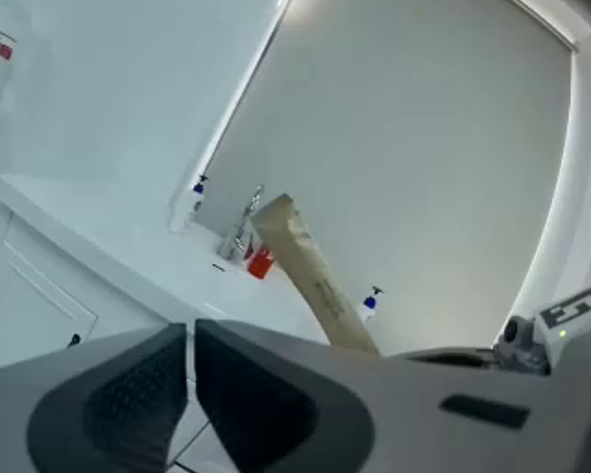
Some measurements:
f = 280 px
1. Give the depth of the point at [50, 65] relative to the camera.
74.1 centimetres
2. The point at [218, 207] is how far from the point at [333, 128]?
56.7 centimetres
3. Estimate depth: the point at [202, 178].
82.6 centimetres
